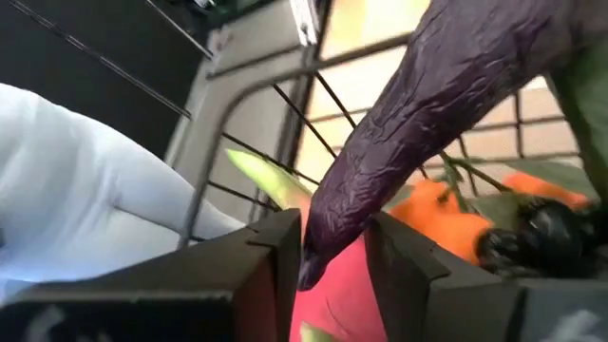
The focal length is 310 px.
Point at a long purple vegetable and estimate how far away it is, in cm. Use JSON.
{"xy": [488, 43], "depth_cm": 7.0}
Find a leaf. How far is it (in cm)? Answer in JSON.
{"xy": [275, 181], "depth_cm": 16.0}
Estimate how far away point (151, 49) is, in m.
2.053
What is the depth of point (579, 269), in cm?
8.4
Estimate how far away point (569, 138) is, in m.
0.181
